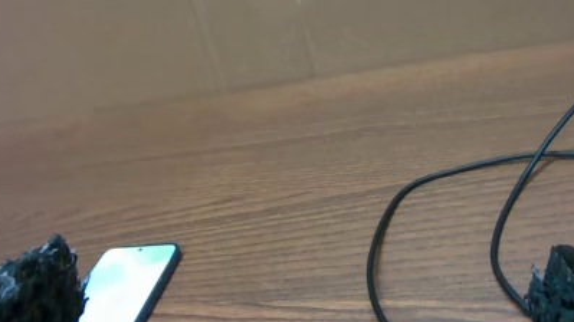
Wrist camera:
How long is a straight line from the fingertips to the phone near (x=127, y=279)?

approx. 330 millimeters

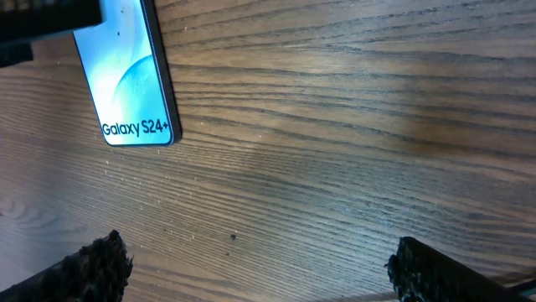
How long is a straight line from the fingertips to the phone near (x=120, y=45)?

approx. 158 millimeters

